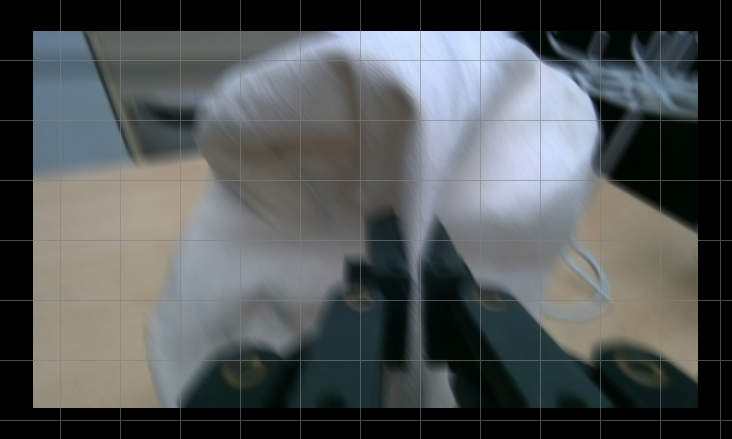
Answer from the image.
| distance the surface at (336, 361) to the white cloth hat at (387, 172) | 6.8 centimetres |
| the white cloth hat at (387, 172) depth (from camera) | 11.1 centimetres |
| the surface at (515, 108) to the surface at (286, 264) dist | 11.4 centimetres |
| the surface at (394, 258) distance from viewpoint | 8.5 centimetres |
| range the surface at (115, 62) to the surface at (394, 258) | 137.6 centimetres |
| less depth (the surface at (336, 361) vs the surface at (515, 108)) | the surface at (336, 361) |
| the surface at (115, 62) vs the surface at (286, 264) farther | the surface at (115, 62) |
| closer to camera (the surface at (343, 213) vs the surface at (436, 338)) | the surface at (436, 338) |
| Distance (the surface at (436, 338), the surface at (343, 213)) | 6.7 centimetres |
